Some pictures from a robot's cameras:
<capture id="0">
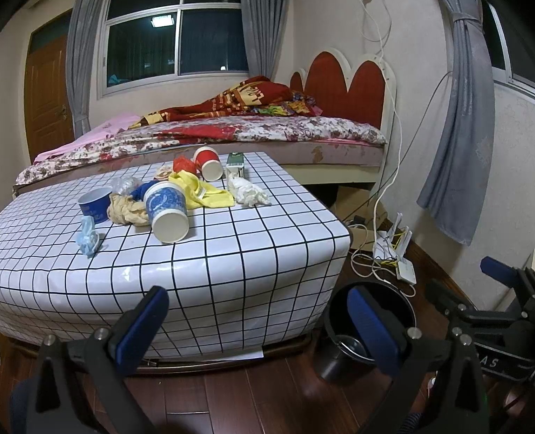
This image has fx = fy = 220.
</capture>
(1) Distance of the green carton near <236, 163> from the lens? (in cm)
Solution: 43.8 cm
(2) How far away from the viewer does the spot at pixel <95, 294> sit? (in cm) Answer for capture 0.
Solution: 21.0 cm
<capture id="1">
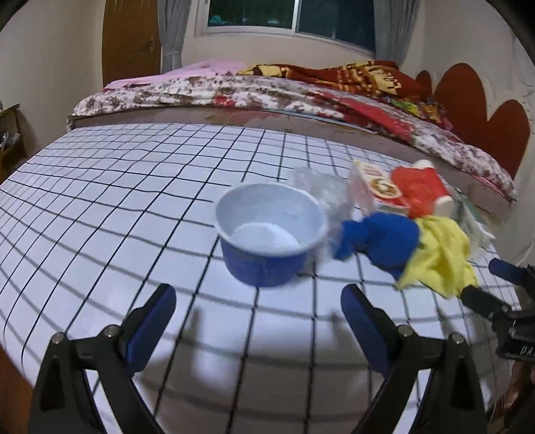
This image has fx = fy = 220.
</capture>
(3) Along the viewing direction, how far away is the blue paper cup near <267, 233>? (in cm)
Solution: 20.2 cm
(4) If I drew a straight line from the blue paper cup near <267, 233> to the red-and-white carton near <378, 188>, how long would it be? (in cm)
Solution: 15.8 cm
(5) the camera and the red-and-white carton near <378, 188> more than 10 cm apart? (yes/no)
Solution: Yes
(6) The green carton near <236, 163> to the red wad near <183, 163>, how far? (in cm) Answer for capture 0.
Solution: 11.7 cm
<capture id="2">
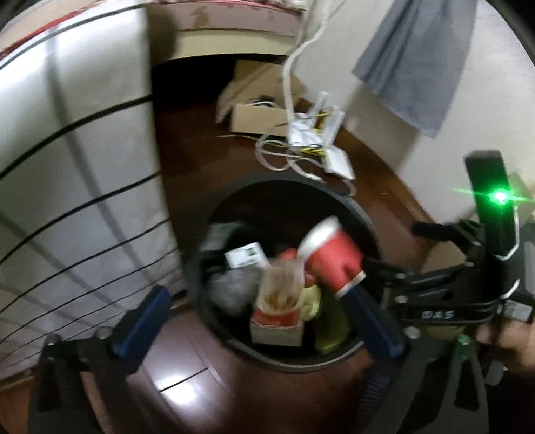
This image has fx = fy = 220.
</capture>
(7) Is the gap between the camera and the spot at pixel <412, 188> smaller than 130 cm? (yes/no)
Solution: Yes
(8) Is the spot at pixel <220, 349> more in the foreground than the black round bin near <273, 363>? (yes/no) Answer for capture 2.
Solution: No
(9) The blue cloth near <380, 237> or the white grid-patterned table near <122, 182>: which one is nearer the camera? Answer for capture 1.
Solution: The blue cloth
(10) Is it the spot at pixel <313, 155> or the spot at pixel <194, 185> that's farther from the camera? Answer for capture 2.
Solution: The spot at pixel <313, 155>
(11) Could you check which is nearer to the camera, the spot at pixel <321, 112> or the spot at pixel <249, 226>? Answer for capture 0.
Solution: The spot at pixel <249, 226>
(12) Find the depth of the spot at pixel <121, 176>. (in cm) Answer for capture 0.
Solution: 55.8 cm
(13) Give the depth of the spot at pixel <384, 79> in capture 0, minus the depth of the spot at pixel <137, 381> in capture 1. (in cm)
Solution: 77.3 cm
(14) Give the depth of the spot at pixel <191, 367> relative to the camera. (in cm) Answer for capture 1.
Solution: 10.4 cm
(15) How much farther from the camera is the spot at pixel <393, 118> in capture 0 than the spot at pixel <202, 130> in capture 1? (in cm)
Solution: 50.4 cm
